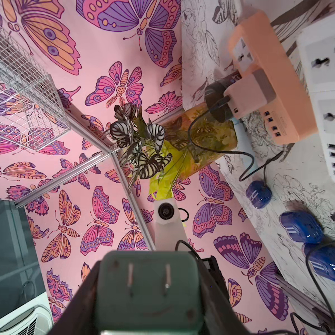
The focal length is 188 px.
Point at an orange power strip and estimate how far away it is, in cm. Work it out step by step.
Position in the image: (276, 72)
Endpoints: (241, 22), (301, 139)
Size in the image = √((301 − 241)² + (139 − 22)²) = 131 px
Actual size ≈ 15.4 cm
Depth = focal length × actual size ÷ size in the image = 188 × 15.4 ÷ 131 = 22.1 cm
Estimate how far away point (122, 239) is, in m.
0.865
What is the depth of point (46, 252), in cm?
92.5
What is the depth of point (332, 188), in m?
0.259
